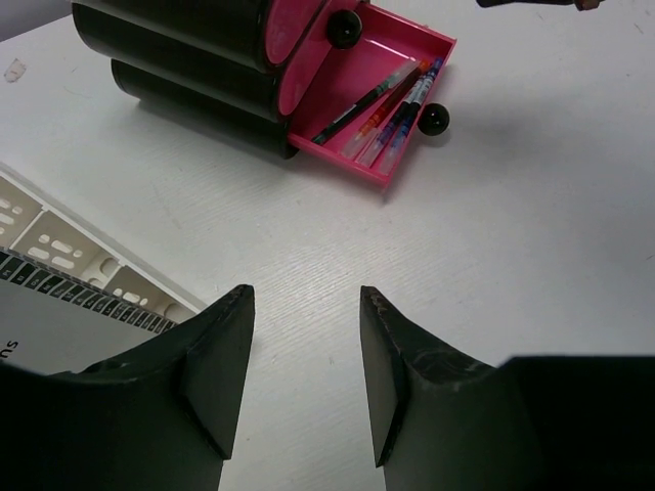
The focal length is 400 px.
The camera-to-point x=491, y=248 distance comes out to 36.9 centimetres.
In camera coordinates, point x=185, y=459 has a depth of 7.9 centimetres.
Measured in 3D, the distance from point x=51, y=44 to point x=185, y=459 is 56.0 centimetres.
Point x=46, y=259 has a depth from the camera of 33.0 centimetres.
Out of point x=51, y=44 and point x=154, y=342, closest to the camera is point x=154, y=342.
